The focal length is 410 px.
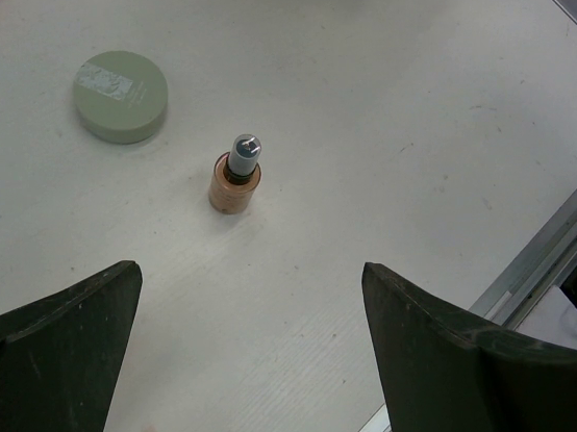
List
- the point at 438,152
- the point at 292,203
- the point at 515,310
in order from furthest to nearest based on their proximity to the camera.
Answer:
the point at 438,152, the point at 515,310, the point at 292,203

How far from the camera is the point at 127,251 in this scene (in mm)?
323

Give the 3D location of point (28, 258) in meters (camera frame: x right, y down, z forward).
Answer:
(-0.200, 0.033, 0.301)

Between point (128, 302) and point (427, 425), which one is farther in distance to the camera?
point (128, 302)

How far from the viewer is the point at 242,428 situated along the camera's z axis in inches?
12.07

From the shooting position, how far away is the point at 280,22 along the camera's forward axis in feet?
1.427

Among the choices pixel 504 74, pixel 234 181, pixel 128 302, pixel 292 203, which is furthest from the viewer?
pixel 504 74

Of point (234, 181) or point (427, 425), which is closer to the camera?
point (427, 425)

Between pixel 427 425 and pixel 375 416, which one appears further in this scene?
pixel 375 416

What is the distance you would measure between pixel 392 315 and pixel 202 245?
247 mm

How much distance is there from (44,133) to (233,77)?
0.179 m

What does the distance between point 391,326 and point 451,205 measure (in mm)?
335

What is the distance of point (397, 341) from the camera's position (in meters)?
0.112

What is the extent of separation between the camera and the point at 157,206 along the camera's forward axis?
1.118 ft

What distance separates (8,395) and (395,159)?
15.46 inches

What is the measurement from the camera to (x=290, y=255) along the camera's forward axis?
359mm

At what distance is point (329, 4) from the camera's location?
1.510 ft

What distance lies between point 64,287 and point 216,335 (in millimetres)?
123

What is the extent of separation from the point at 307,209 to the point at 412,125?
15.7 centimetres

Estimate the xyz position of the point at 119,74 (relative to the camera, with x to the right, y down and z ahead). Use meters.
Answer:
(-0.142, -0.119, 0.337)

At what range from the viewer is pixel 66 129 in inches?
13.35

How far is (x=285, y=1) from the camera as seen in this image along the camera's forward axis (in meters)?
0.445

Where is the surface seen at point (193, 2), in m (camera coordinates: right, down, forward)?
(-0.097, -0.217, 0.413)
